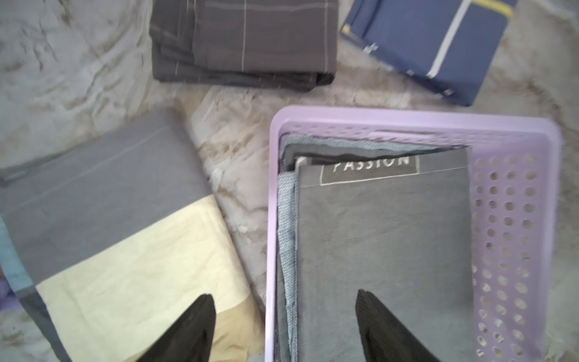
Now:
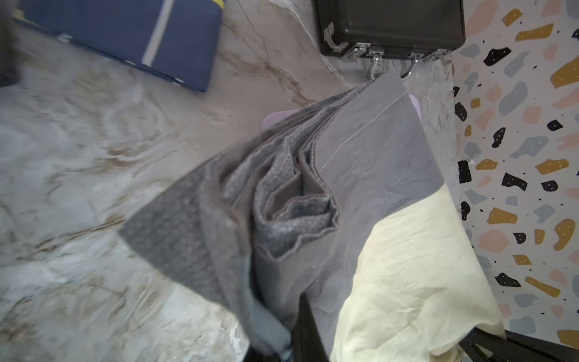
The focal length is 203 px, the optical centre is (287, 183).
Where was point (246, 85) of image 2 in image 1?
[502, 103]
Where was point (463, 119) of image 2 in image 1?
out of view
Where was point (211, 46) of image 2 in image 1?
[489, 60]
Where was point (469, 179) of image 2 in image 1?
out of view
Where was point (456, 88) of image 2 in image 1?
out of view
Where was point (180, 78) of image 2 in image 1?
[450, 91]
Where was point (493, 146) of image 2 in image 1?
out of view
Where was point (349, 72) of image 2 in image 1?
out of view
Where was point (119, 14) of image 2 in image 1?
[417, 28]
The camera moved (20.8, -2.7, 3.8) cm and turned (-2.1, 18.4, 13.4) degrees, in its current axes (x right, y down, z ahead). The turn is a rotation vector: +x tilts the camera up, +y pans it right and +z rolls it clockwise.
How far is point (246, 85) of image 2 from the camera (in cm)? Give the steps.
Match in image 1: (502, 103)
Lens distortion: small
With the camera's turn undone = (502, 103) rotated by (2.1, -18.4, -13.4) degrees = (380, 81)
Shift in x = 380 - 246 = 134 px
Pixels from centre = 380 - 287 = 93 px
Depth = (focal length * move right - pixels from centre * move ahead) / shift = (203 * 20.8 - 93 * 3.8) / 134 = (4222.4 - 353.4) / 134 = 3869 / 134 = 28.9 cm
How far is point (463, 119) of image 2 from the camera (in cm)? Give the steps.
Match in image 1: out of view, so can't triangulate
Depth by eye: about 52.5 cm
